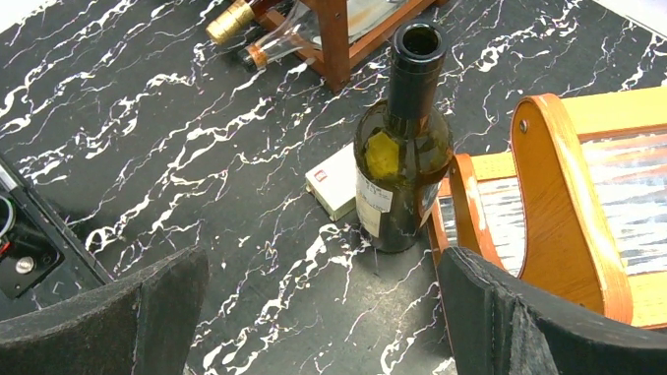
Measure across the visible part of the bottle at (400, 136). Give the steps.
True size ≈ 6.9 cm
Edges: (355, 138), (451, 134)
Apparent size = sqrt((451 - 355)^2 + (138 - 134)^2) = 96 px
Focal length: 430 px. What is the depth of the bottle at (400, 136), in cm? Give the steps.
Depth = focal length * true size / apparent size = 430 * 6.9 / 96 = 30.9 cm
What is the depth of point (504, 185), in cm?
33.2
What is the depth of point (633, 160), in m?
0.19
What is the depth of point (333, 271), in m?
0.47
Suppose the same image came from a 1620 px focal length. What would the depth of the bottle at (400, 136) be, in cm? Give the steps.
Depth = focal length * true size / apparent size = 1620 * 6.9 / 96 = 116.4 cm
